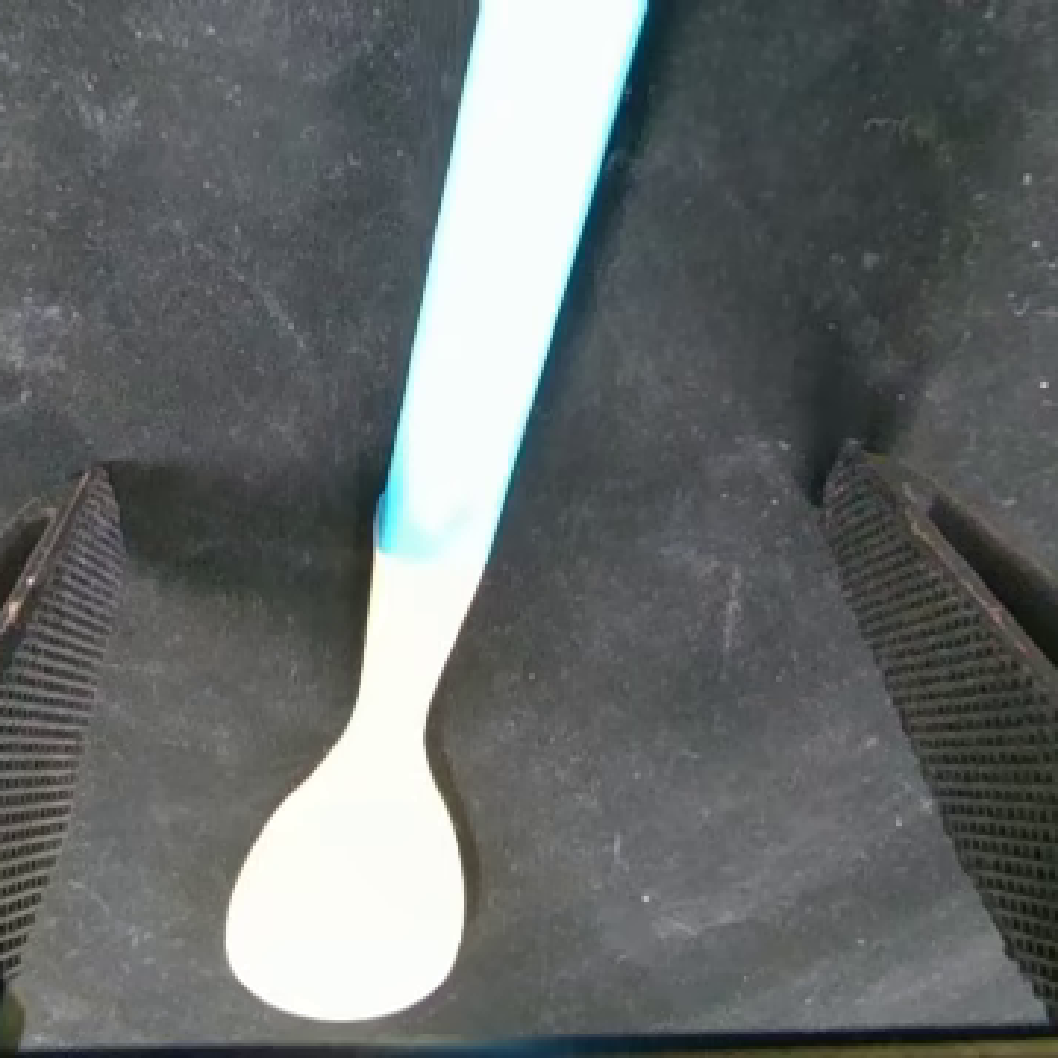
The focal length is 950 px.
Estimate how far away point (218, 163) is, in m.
0.103
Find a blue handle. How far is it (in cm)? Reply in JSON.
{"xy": [553, 45], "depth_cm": 8.4}
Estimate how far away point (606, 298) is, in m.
0.113
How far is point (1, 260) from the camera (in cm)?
10.8
